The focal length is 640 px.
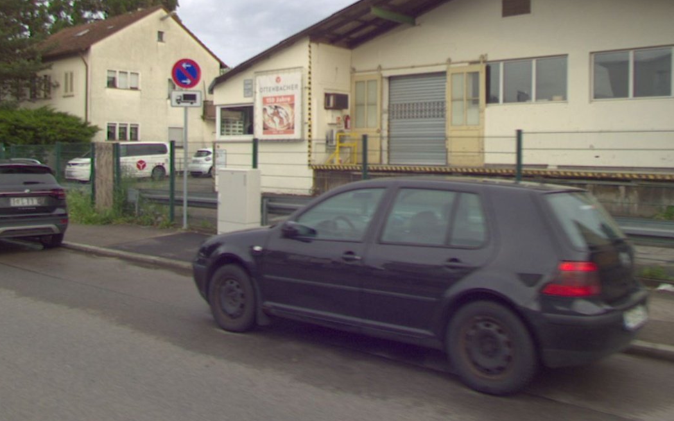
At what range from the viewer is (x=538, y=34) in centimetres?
1734

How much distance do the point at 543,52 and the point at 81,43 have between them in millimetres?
26512

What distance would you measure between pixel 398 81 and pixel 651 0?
25.5 feet

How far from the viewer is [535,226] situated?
4296 mm

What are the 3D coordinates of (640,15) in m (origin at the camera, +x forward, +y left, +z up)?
(15.67, -7.56, 4.73)

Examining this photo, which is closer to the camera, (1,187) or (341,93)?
(1,187)

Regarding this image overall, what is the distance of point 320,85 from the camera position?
67.0 ft

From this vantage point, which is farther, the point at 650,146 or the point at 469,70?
the point at 469,70

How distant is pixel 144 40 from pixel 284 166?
59.5 feet

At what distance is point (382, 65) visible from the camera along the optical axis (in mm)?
20631

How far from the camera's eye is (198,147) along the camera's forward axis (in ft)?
125

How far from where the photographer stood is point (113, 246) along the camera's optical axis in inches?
438

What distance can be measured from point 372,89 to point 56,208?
40.1ft

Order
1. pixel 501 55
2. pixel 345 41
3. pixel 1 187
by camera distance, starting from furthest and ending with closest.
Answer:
pixel 345 41
pixel 501 55
pixel 1 187

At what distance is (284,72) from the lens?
2065cm

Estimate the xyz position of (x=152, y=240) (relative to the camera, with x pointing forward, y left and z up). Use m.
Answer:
(11.90, 3.42, -0.52)

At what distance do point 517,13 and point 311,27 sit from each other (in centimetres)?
606

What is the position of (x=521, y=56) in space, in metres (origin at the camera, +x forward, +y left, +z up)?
(17.71, -5.17, 4.21)

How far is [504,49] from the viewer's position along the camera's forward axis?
58.9 feet

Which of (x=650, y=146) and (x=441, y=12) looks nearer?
(x=650, y=146)

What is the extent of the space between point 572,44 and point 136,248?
12.3 m

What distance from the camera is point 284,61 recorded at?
20634 mm

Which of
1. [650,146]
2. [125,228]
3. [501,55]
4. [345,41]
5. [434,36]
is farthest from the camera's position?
[345,41]
